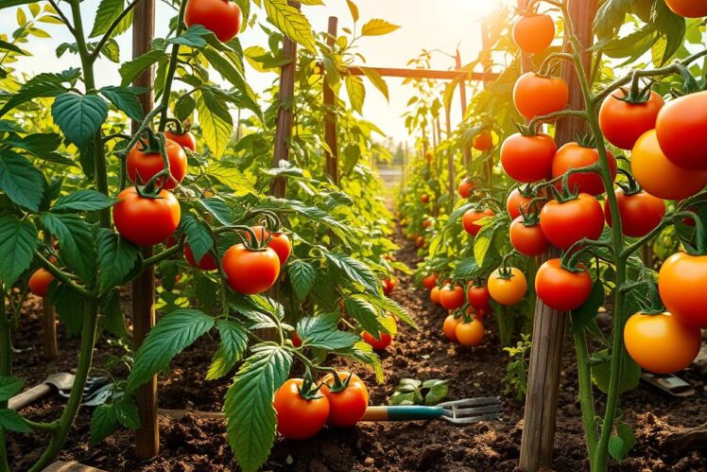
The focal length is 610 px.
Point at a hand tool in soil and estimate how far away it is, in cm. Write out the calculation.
Pixel: (439, 411)
Edge pixels: (363, 414), (501, 409)
Apparent size = √((501 - 363)² + (414 - 409)²) = 138 px
True size ≈ 22.7 cm
Depth = focal length × true size / apparent size = 610 × 22.7 / 138 = 100.3 cm
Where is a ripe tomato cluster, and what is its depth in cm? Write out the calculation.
Pixel: (319, 405)
Edge pixels: (276, 415), (368, 392)
Apparent size = √((368 - 276)² + (415 - 392)²) = 95 px
True size ≈ 13.0 cm
Depth = focal length × true size / apparent size = 610 × 13.0 / 95 = 83.5 cm
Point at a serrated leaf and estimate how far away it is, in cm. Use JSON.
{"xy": [255, 406], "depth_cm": 59.4}
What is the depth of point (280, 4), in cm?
73.8
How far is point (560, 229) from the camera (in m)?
0.61
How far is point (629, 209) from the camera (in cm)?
60.1
